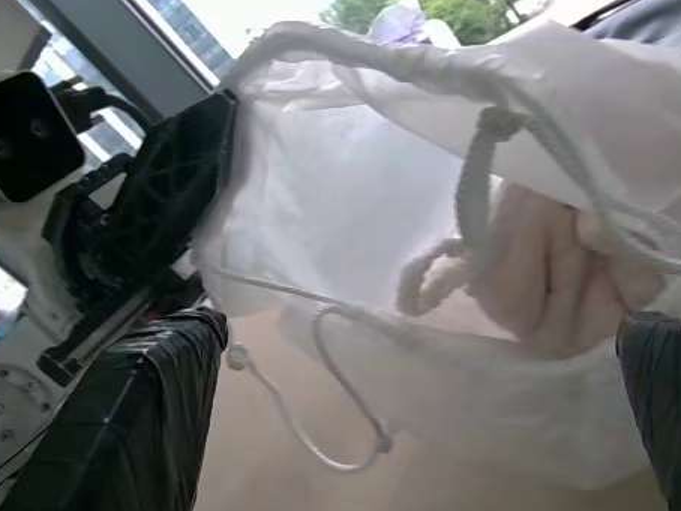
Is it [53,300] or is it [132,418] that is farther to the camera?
[53,300]

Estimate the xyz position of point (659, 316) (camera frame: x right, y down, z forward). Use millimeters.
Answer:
(51, 10, 94)

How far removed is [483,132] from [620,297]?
0.123m

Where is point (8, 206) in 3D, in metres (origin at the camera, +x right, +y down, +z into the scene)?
(-0.119, -0.017, 0.215)

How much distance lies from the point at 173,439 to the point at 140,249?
0.462ft

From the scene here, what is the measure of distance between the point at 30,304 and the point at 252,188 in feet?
0.369

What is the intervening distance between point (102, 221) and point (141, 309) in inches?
1.33

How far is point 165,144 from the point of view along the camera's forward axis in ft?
0.623

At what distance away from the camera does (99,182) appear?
211 mm

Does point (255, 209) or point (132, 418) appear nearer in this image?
point (132, 418)

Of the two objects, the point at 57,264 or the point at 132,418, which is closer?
the point at 132,418

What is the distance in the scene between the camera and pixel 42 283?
0.747 ft

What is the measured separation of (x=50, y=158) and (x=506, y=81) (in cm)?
17.9

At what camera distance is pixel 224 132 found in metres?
0.185

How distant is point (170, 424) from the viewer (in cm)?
7.4

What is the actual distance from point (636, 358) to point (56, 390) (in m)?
0.246

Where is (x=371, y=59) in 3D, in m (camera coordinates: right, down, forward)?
(0.006, -0.041, 0.126)

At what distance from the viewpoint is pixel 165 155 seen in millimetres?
191

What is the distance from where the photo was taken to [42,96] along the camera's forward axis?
8.93 inches

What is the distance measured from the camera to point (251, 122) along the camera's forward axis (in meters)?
0.189

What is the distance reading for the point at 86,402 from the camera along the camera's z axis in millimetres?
66
